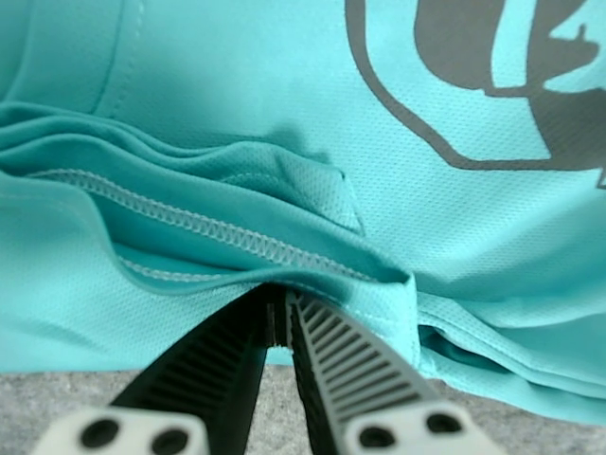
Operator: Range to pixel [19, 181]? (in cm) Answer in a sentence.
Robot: Pixel [19, 181] sits 11.9 centimetres from the camera.
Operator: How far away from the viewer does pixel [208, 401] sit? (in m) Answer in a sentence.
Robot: Pixel [208, 401] has a depth from the camera of 0.085 metres.
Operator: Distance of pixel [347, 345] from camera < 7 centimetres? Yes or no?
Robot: No
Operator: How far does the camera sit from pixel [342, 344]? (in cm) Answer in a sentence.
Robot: Pixel [342, 344] has a depth from the camera of 9.8 centimetres.
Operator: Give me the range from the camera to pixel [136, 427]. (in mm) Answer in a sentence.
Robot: Pixel [136, 427] lies at roughly 71 millimetres from the camera.
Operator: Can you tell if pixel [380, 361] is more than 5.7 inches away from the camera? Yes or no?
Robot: No
